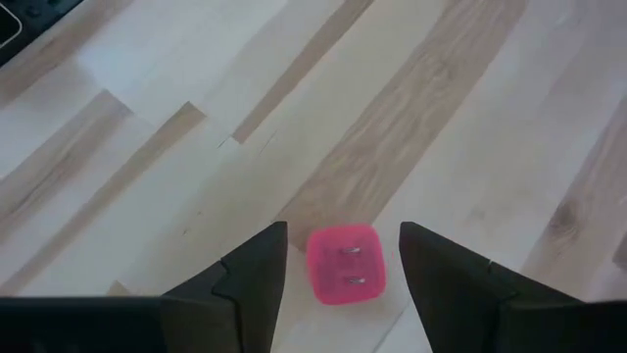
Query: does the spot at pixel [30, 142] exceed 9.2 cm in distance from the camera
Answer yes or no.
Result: yes
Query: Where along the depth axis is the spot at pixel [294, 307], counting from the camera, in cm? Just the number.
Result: 17.3
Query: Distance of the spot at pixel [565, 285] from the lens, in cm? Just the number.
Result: 18.7
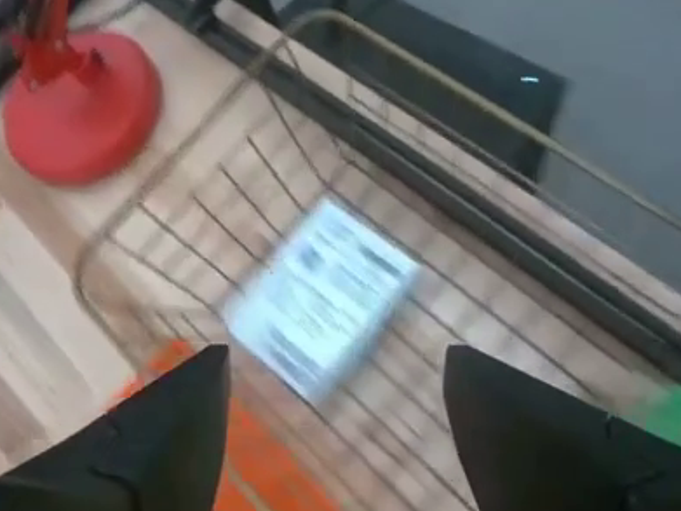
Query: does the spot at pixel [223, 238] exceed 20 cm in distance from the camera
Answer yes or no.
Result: yes
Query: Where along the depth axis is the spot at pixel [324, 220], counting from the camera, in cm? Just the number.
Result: 39.7
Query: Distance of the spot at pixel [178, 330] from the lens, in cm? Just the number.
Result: 41.3
